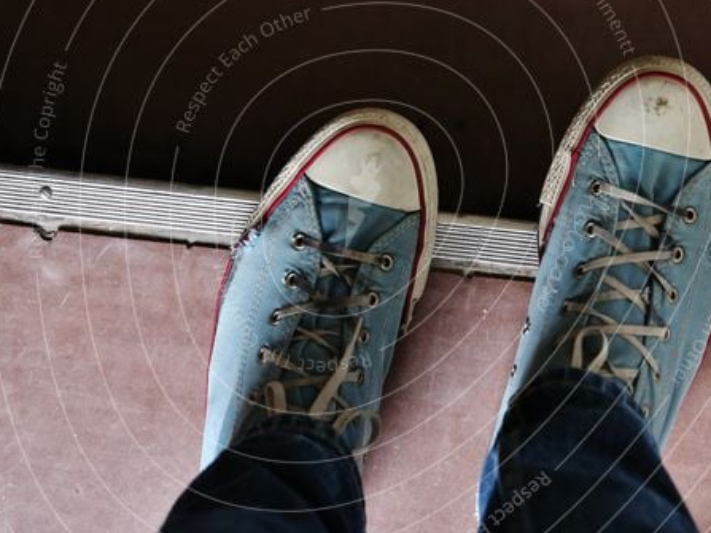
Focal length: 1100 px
[INFO] measured depth of the dark blue jeans: 61.7 cm
[INFO] distance the right blue sneaker near <633, 237> to the left blue sneaker near <323, 284>: 18.8 cm
[INFO] the white rubber toe cap near <657, 116> distance to camera: 63.9 cm
[INFO] camera depth of the right blue sneaker near <633, 237>: 65.7 cm
[INFO] measured distance the dark blue jeans near <522, 505> to the white rubber toe cap near <657, 116>: 23.7 cm
[INFO] depth reading for the left blue sneaker near <323, 284>: 65.7 cm
